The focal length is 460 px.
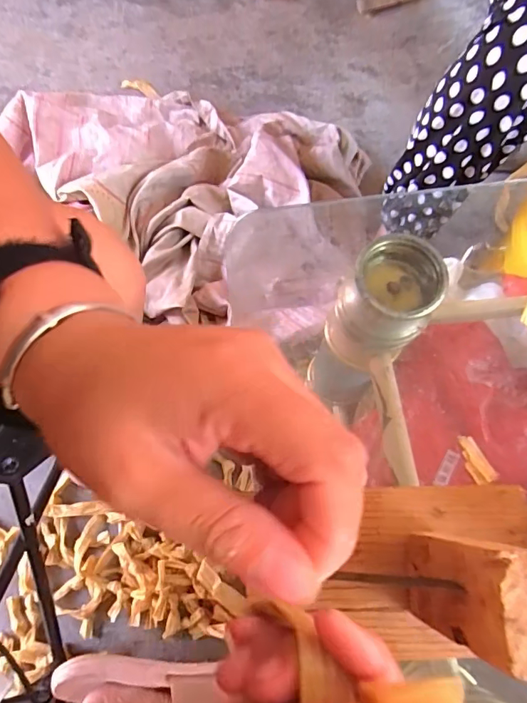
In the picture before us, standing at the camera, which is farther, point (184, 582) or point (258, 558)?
point (184, 582)

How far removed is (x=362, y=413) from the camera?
57.5cm

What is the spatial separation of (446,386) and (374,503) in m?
0.239

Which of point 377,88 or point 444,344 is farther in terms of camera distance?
point 377,88

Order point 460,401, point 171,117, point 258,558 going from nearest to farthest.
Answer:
point 258,558, point 460,401, point 171,117

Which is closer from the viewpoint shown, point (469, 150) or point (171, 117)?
point (469, 150)

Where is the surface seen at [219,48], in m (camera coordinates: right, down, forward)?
(-0.098, -0.678, 1.023)

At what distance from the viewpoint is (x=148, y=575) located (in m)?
0.659

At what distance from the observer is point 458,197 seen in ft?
1.994

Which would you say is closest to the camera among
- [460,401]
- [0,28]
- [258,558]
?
[258,558]

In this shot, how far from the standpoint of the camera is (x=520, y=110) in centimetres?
48.6

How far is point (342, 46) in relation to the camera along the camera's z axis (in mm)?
1038

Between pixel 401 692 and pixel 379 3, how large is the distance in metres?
1.299

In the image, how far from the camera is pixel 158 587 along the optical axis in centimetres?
63.6

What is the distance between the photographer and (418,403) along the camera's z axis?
48.9cm

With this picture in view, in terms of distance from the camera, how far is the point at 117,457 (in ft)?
0.446

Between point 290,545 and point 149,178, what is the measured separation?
730mm

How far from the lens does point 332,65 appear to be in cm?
101.2

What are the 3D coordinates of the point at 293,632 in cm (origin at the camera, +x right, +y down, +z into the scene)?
(1.1, 10.1, 16.4)

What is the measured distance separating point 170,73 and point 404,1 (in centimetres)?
56.9

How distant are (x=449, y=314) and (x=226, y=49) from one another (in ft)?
2.931

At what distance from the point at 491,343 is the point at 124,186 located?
1.894ft

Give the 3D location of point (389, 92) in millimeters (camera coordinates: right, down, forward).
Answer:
(269, -554, 979)
